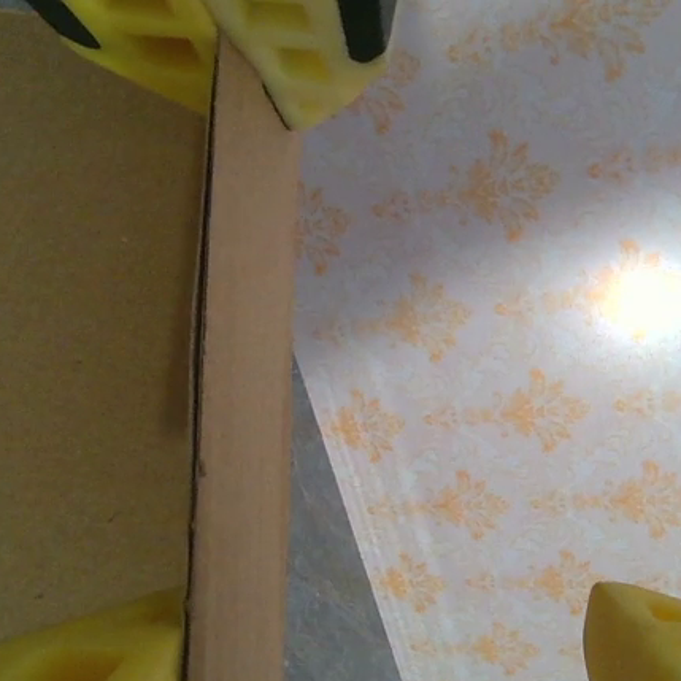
I need to know whether the plain brown cardboard paper box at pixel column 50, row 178 is less than 10 inches from the hand's fingertips. True or false?

true

